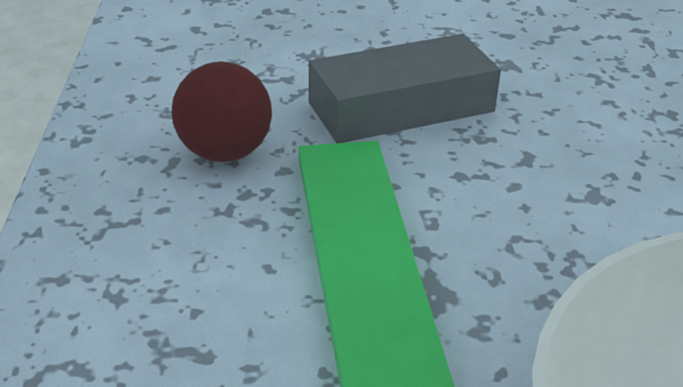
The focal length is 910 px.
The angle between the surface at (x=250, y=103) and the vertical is 34 deg.
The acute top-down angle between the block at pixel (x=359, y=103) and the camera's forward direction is 67 deg.
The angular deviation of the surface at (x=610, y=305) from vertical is 32 deg.
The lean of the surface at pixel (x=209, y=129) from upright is 13 deg.
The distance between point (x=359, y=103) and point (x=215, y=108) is 0.063 m.
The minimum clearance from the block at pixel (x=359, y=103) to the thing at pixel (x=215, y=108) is 0.026 m.
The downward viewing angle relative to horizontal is 38 deg.
